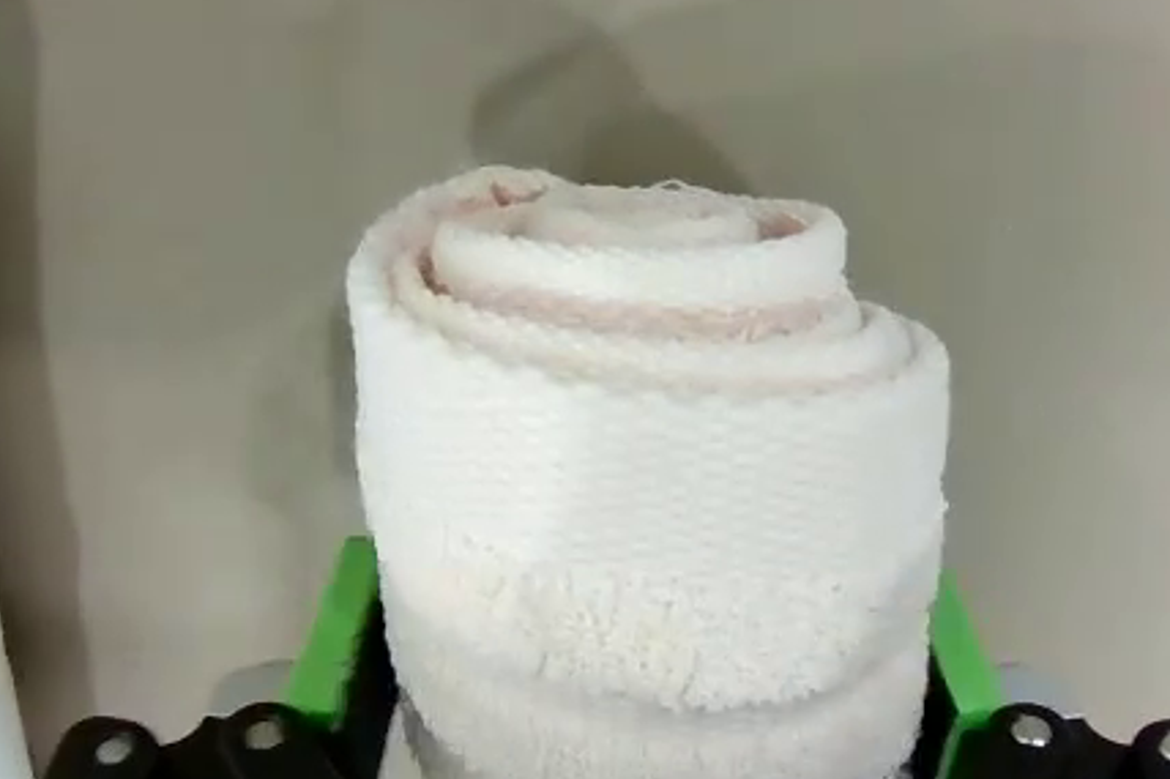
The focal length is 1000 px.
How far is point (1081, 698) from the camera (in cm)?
18.2
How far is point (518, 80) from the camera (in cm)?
14.6
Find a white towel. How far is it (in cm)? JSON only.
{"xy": [649, 452], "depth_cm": 8.3}
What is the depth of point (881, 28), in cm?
14.5
